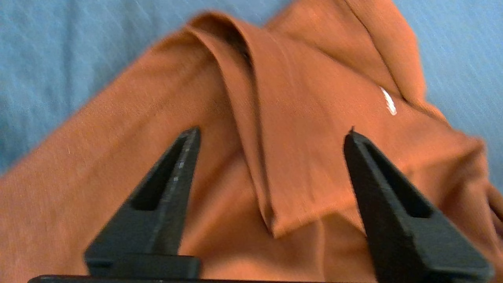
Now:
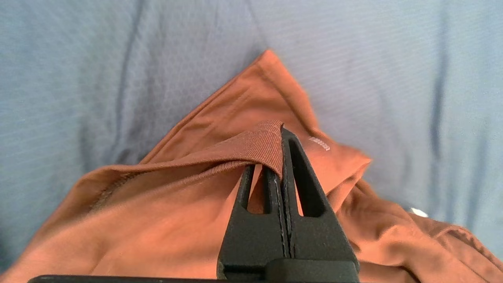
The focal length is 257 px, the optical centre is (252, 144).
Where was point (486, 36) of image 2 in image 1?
out of view
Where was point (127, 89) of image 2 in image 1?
[83, 21]
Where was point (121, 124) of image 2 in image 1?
[77, 91]
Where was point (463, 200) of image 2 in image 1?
out of view
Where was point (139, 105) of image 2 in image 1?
[110, 55]
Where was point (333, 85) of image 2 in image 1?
[444, 25]
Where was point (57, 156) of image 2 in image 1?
out of view
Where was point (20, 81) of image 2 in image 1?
out of view
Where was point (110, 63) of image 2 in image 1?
out of view
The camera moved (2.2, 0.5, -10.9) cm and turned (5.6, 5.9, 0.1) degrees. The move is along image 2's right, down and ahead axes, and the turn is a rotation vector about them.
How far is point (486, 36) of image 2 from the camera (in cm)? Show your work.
Same point in image 1: out of view, so can't triangulate
Estimated depth ≈ 45.2 cm
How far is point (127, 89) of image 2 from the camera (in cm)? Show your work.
Same point in image 1: (83, 21)
Lens distortion: small
Without the rotation = (83, 21) rotated by (-5.6, -5.9, -0.1) degrees = (50, 43)
Disparity in x = 50 - 127 = -77 px
Pixels from centre = 50 - 252 = -202 px
Depth = (focal length * move right - pixels from centre * move ahead) / disparity = (257 * 2.2 - (-202) * (-10.9)) / (-77) = (565.4 - 2201.8) / (-77) = -1636.4 / (-77) = 21.3 cm
